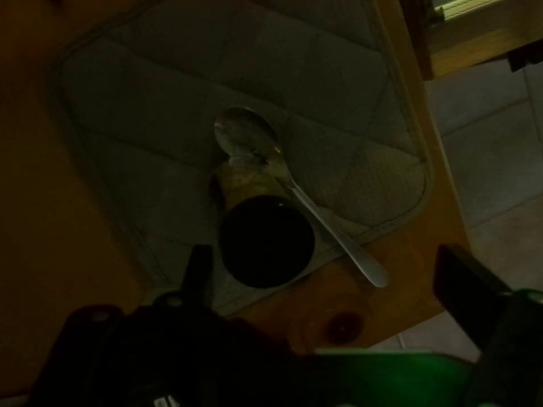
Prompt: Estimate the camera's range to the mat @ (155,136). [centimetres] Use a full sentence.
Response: From where the picture was taken, the mat @ (155,136) is about 25.9 centimetres away.

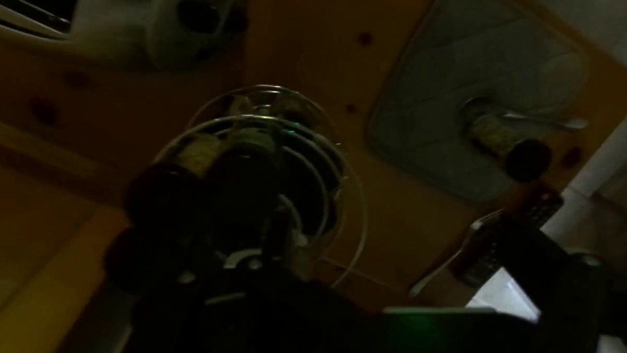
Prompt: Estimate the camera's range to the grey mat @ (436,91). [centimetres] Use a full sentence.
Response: From where the picture was taken, the grey mat @ (436,91) is about 43.1 centimetres away.

